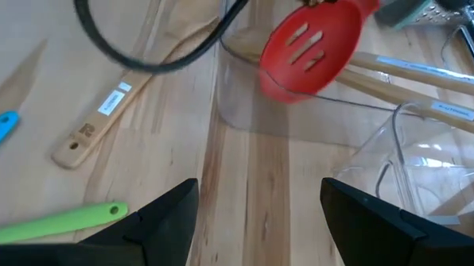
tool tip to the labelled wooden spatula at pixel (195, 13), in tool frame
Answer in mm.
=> Left by 71 millimeters, then up by 99 millimeters, then forward by 291 millimeters.
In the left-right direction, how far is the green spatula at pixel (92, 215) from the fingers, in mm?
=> Left by 131 millimeters.
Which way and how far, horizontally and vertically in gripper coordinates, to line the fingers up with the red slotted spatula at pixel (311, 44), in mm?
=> Right by 52 millimeters, then up by 57 millimeters.
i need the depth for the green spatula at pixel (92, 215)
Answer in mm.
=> Approximately 209 millimeters.
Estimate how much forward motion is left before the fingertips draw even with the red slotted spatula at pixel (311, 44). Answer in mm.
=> Approximately 143 millimeters.
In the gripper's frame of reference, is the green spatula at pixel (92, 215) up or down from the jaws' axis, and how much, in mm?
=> Down by 74 millimeters.
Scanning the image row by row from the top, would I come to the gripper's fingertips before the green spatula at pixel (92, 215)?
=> Yes.
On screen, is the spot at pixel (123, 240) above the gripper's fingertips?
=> No.
